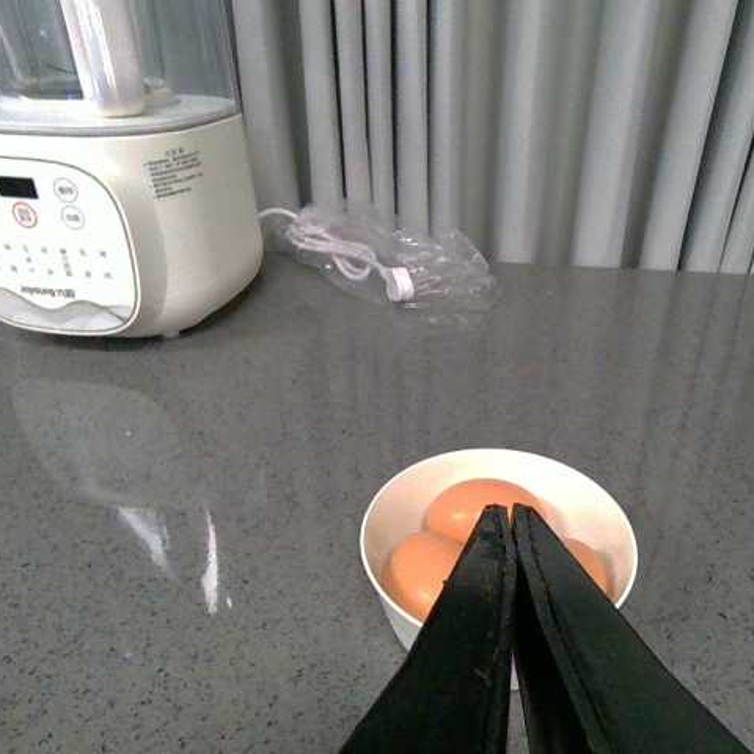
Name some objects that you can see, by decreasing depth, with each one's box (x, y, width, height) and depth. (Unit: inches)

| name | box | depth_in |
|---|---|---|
| clear plastic bag | [261, 204, 239, 107] | 25.4 |
| white power cord | [259, 207, 156, 95] | 25.3 |
| white bowl | [360, 449, 278, 200] | 12.0 |
| brown egg | [382, 531, 80, 91] | 10.2 |

